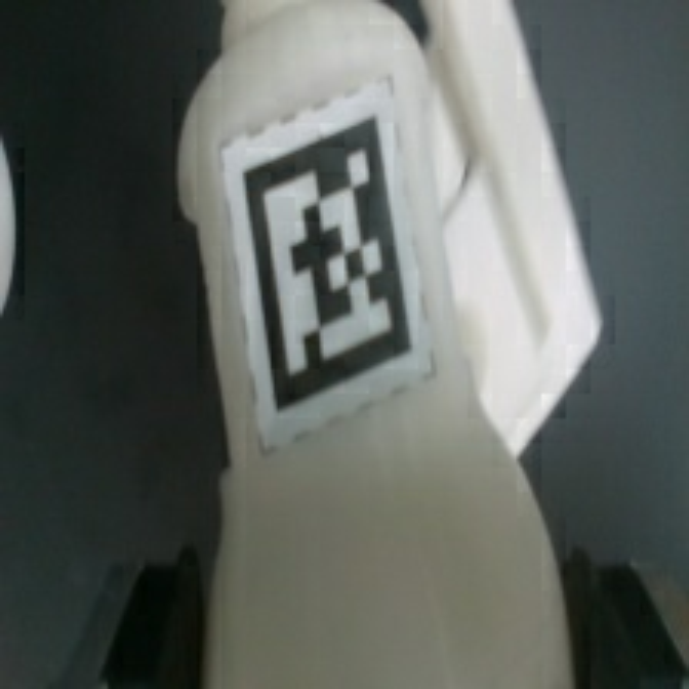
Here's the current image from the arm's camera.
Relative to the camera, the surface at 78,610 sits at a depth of 23.7 cm.
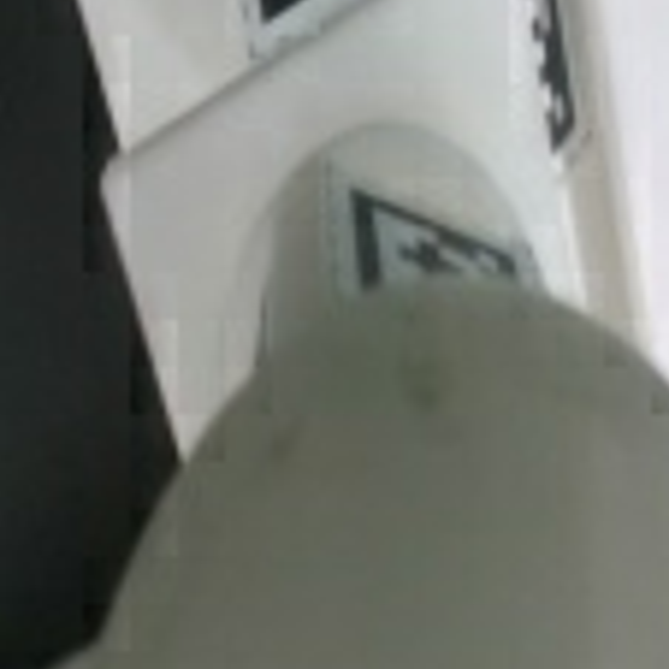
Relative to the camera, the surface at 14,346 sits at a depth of 20.5 cm.
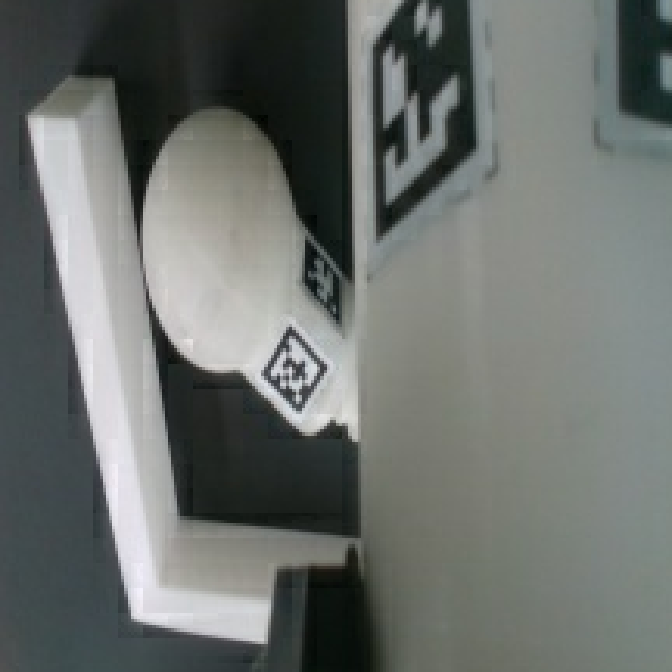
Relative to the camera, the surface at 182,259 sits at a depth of 17.3 cm.
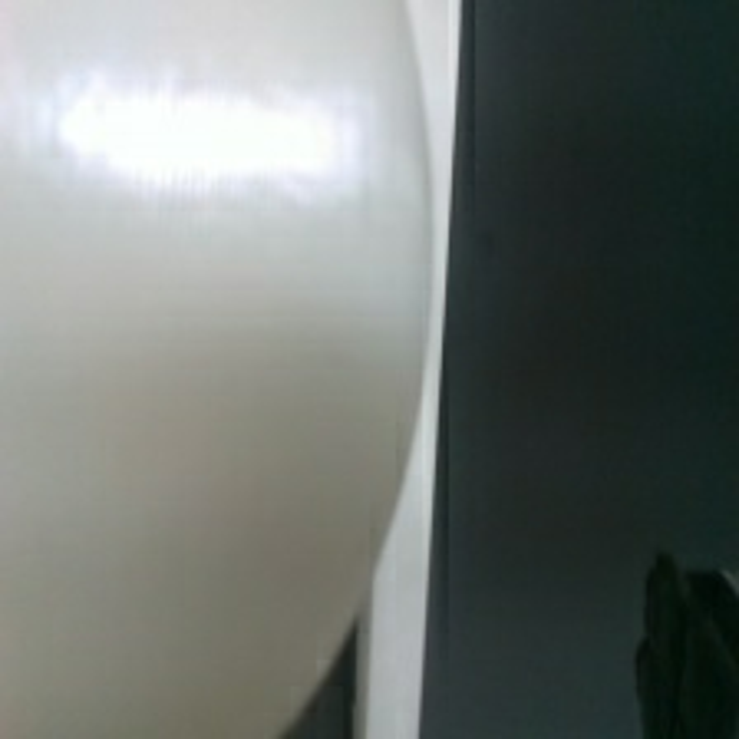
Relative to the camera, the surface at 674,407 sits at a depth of 22.4 cm.
